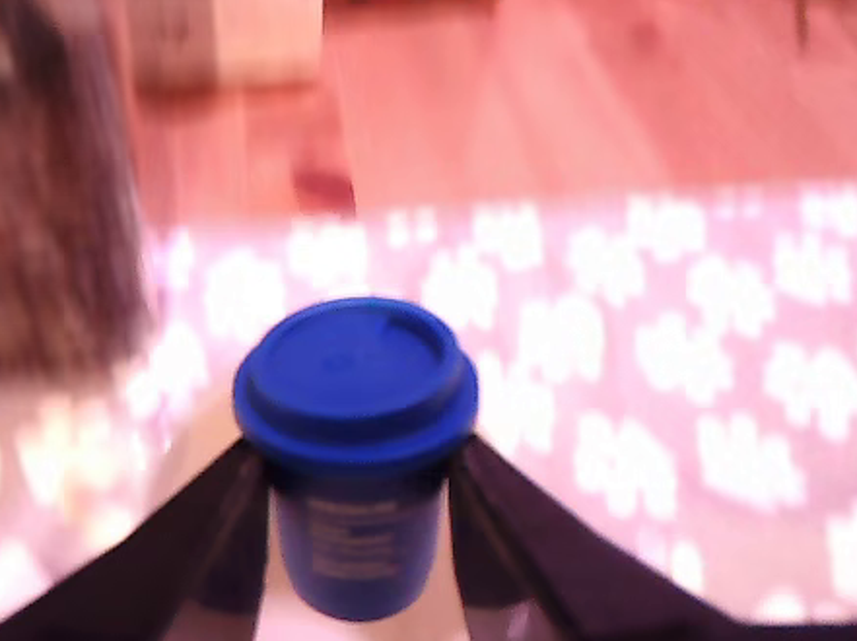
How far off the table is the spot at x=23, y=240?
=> approximately 7.0 cm
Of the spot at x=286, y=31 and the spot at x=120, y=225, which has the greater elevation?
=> the spot at x=120, y=225
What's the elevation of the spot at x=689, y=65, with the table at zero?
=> approximately 0.0 cm
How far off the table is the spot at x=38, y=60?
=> approximately 12.8 cm
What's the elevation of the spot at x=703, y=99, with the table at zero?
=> approximately 0.0 cm
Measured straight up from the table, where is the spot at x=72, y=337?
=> approximately 2.5 cm
